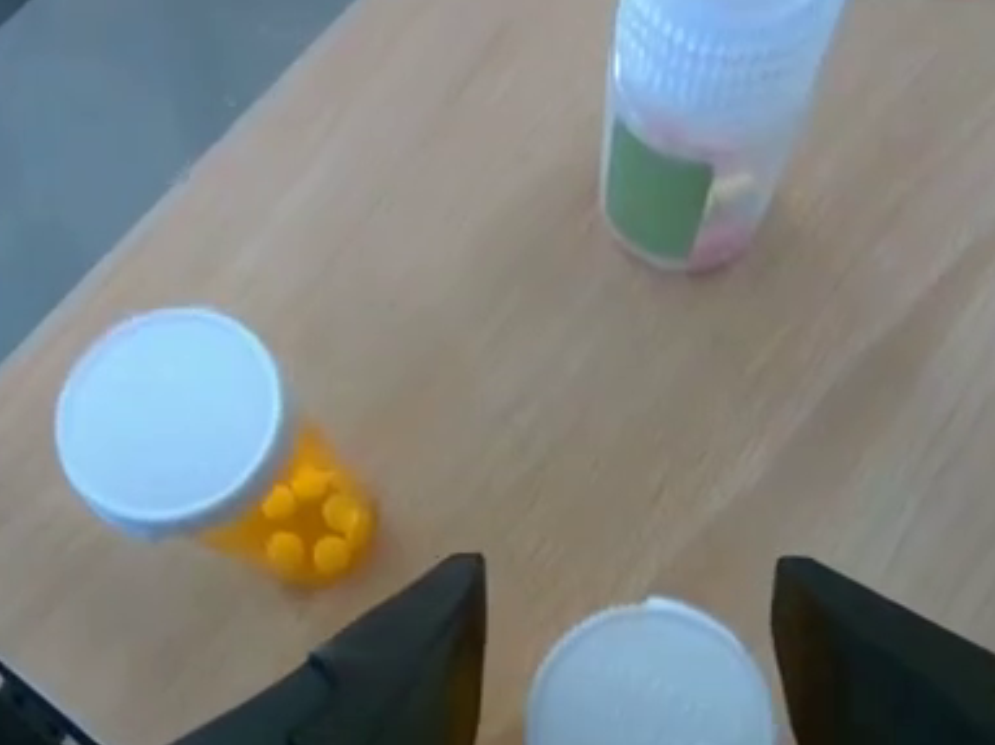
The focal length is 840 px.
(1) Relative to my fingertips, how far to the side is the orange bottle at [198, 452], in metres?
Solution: 0.051 m left.
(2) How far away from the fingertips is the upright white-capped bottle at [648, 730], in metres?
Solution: 0.030 m.
